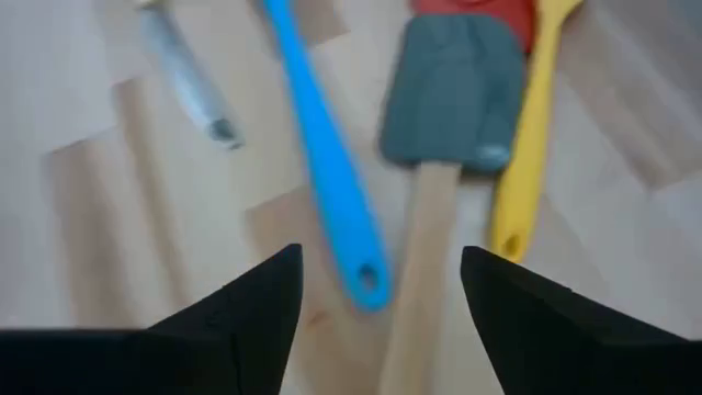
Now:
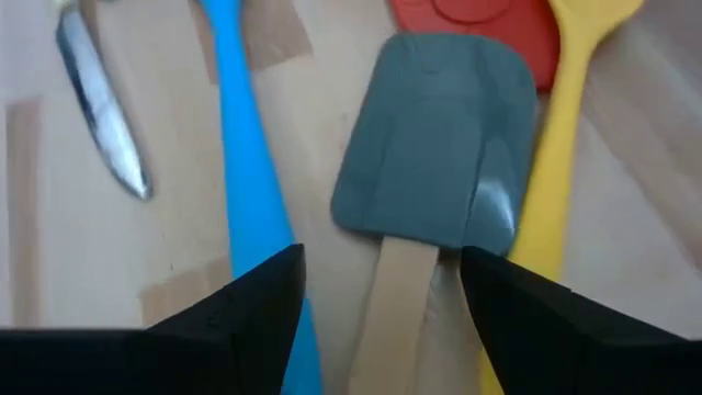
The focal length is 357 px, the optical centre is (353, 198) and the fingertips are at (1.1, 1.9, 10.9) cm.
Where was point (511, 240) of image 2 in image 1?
[507, 160]
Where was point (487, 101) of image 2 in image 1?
[487, 64]
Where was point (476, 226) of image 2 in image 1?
[485, 149]
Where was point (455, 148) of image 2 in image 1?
[464, 99]
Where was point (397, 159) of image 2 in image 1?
[423, 109]
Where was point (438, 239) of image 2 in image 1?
[460, 158]
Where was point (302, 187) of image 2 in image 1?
[353, 133]
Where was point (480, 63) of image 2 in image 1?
[479, 36]
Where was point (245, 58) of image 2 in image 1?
[301, 42]
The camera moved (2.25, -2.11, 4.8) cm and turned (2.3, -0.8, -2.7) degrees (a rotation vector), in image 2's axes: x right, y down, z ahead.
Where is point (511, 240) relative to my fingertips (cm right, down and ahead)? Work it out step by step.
Same point in image 1: (507, 160)
Lens distortion: small
Without the rotation = (507, 160) rotated by (-2.3, 0.8, 2.7) degrees = (514, 182)
Shift in y = 182 − 240 = -58 px
Pixels from centre = 182 − 198 = -16 px
Depth = (focal length × move down − pixels from centre × move ahead) / shift = (357 × (-2.11) − (-16) × 4.8) / (-58) = (-753.27 − (-76.8)) / (-58) = -676.47 / (-58) = 11.7 cm
Right of the camera = (x − centre x) × depth / focal length = (511 − 353) × 11.7 / 357 = 5.2 cm
Down from the camera = (y − centre y) × depth / focal length = (240 − 198) × 11.7 / 357 = 1.4 cm
From the fingertips = (right, down, depth) − fingertips = (5.2, 1.4, 11.7) − (1.1, 1.9, 10.9) = (4.1, -0.5, 0.8) cm
Between the fingers? maybe
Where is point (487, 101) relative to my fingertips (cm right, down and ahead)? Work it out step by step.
Same point in image 1: (487, 64)
Lens distortion: small, but there's too little parallax to triangulate reliably
Estimated depth ≈ 12.2 cm
Right of the camera = (x − centre x) × depth / focal length = (487 − 353) × 12.2 / 357 = 4.6 cm
Down from the camera = (y − centre y) × depth / focal length = (101 − 198) × 12.2 / 357 = -3.3 cm
From the fingertips = (right, down, depth) − fingertips = (4.6, -3.3, 12.2) − (1.1, 1.9, 10.9) = (3.5, -5.2, 1.3) cm
Between the fingers? no
